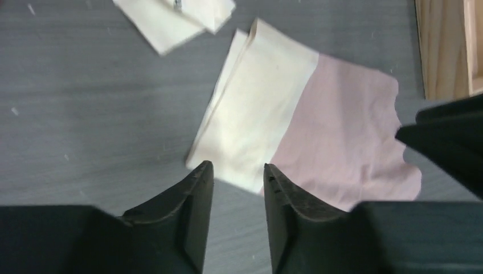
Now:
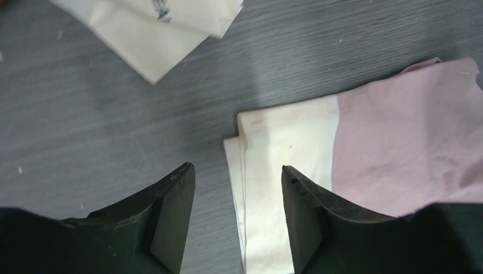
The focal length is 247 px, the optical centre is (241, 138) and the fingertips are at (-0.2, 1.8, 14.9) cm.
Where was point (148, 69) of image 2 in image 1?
[158, 43]
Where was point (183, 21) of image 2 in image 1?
[190, 13]
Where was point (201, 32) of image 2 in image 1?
[201, 26]
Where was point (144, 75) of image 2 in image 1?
[155, 46]
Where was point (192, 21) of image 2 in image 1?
[197, 15]
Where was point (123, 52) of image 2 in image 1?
[140, 25]
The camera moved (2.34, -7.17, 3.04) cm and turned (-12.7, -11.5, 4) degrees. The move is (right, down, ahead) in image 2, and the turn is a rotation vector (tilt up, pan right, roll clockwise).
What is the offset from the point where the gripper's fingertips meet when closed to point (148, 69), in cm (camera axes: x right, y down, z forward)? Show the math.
Match in image 1: (158, 43)
Lens distortion: small
With the camera's turn undone = (158, 43) rotated by (12.7, 11.5, -4) degrees = (196, -15)
Disparity in y = -15 - 69 = -84 px
Pixels from centre = -15 - 138 = -153 px
Depth = (focal length * move down - pixels from centre * move ahead) / disparity = (247 * (-7.17) - (-153) * 3.04) / (-84) = (-1770.99 - (-465.12)) / (-84) = -1305.87 / (-84) = 15.5 cm
Right of the camera = (x - centre x) * depth / focal length = (148 - 241) * 15.5 / 247 = -5.8 cm
Down from the camera = (y - centre y) * depth / focal length = (69 - 138) * 15.5 / 247 = -4.3 cm
Offset = (right, down, depth) - fingertips = (-5.8, -4.3, 15.5) - (-0.2, 1.8, 14.9) = (-5.6, -6.1, 0.6) cm
Between the fingers? no
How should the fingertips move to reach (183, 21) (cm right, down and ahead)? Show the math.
Match in image 1: (190, 13)
Lens distortion: small
With the camera's turn undone = (190, 13) rotated by (12.7, 11.5, -4) degrees = (225, -58)
Disparity in y = -58 - 21 = -79 px
Pixels from centre = -58 - 138 = -196 px
Depth = (focal length * move down - pixels from centre * move ahead) / disparity = (247 * (-7.17) - (-196) * 3.04) / (-79) = (-1770.99 - (-595.84)) / (-79) = -1175.15 / (-79) = 14.9 cm
Right of the camera = (x - centre x) * depth / focal length = (183 - 241) * 14.9 / 247 = -3.5 cm
Down from the camera = (y - centre y) * depth / focal length = (21 - 138) * 14.9 / 247 = -7.1 cm
Offset = (right, down, depth) - fingertips = (-3.5, -7.1, 14.9) - (-0.2, 1.8, 14.9) = (-3.3, -8.9, 0.0) cm
Between the fingers? no
